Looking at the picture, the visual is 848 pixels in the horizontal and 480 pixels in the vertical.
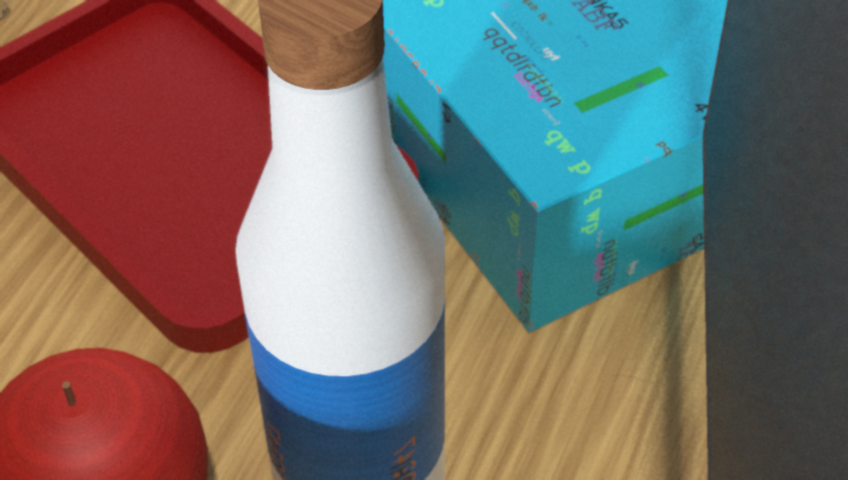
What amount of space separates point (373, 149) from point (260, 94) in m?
0.286

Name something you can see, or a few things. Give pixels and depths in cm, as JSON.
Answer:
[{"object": "bottle", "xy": [341, 261], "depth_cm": 40.5}]

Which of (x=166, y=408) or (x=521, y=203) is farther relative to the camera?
(x=521, y=203)

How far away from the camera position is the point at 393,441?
1.530 ft

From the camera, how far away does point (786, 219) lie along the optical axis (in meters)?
0.308

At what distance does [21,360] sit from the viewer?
58.0cm

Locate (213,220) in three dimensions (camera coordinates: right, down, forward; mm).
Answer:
(-86, -8, 620)

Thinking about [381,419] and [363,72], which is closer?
[363,72]

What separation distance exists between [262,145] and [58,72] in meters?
0.105

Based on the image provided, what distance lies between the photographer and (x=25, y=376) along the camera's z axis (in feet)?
1.627

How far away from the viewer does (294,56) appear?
0.361m

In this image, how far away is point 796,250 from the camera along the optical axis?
0.293 m

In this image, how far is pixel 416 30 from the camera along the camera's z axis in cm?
59.0

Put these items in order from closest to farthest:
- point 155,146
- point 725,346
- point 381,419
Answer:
point 725,346 → point 381,419 → point 155,146

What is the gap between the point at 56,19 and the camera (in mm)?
680

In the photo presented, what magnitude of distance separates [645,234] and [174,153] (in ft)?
0.671

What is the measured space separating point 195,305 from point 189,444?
4.20 inches

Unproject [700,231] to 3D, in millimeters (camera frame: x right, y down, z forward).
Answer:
(109, -3, 600)
